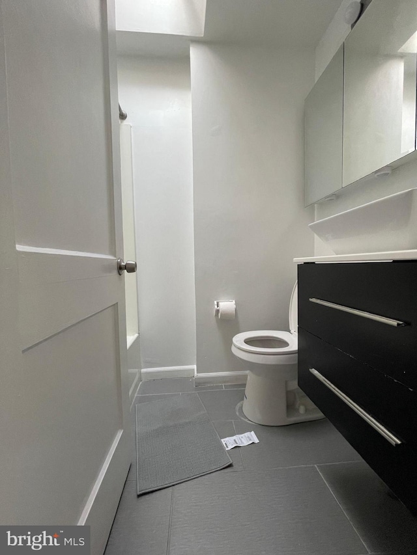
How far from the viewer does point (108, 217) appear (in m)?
0.88

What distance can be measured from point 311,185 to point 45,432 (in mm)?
1831

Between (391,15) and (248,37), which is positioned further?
(248,37)

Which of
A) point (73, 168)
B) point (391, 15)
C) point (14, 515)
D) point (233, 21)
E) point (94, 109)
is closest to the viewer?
point (14, 515)

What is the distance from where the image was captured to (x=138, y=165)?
1.87 metres

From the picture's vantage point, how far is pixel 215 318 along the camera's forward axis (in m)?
1.82

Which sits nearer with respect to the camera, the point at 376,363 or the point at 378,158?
the point at 376,363

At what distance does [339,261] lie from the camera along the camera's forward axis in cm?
88

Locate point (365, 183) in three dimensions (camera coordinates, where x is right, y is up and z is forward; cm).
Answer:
(82, 49, 131)

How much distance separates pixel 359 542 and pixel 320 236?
1.08 m

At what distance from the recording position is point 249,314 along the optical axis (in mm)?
1832

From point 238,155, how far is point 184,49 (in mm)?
823

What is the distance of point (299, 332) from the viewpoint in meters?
1.15

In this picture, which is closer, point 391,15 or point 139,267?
point 391,15

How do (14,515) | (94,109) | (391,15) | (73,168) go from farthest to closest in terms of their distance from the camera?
1. (391,15)
2. (94,109)
3. (73,168)
4. (14,515)

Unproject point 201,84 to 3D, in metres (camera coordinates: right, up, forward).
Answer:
(-0.05, 1.30, 1.68)

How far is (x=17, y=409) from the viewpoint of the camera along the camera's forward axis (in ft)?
1.27

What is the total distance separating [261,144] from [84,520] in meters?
2.04

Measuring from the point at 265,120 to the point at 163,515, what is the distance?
2197mm

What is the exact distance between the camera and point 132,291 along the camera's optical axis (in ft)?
6.15

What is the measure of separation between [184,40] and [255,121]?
2.29 ft

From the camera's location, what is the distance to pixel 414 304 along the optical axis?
0.58 meters

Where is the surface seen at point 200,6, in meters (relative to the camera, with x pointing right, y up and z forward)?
(-0.05, 1.71, 1.58)
